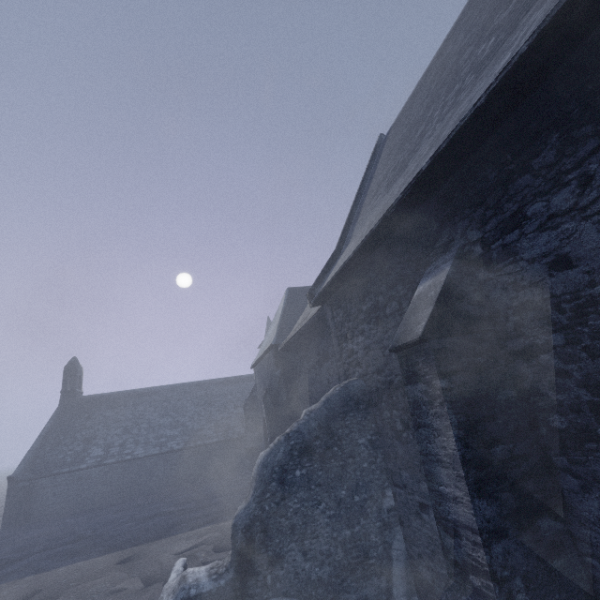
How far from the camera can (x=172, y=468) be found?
24.7m

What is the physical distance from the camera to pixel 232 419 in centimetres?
2862

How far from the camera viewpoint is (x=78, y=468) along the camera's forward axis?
904 inches

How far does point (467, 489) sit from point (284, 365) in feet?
43.0

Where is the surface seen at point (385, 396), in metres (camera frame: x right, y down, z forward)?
(1.67, 1.87, 5.82)

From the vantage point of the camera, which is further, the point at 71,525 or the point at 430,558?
the point at 71,525

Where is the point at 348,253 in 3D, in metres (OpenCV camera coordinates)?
(1.06, -1.02, 6.61)

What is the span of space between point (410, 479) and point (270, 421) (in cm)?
937

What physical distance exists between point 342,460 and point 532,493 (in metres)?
3.43

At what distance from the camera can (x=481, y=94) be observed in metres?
3.09

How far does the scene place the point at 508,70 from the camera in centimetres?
281

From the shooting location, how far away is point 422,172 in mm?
3957

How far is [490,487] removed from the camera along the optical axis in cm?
289

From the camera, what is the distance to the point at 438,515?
319cm

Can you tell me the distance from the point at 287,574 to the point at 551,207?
6471 millimetres

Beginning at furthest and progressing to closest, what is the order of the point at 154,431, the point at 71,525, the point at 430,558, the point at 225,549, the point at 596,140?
the point at 154,431
the point at 71,525
the point at 225,549
the point at 430,558
the point at 596,140

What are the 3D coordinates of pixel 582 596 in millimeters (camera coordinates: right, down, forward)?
(2602, 2732, 2762)

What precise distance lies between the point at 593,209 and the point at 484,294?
132 centimetres

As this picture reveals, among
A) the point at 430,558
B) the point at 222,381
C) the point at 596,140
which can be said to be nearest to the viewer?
the point at 596,140

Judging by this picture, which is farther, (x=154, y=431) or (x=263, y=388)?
(x=154, y=431)

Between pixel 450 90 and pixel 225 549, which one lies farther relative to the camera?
pixel 225 549

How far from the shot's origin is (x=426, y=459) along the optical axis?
3357mm

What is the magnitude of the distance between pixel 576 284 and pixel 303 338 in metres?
10.0
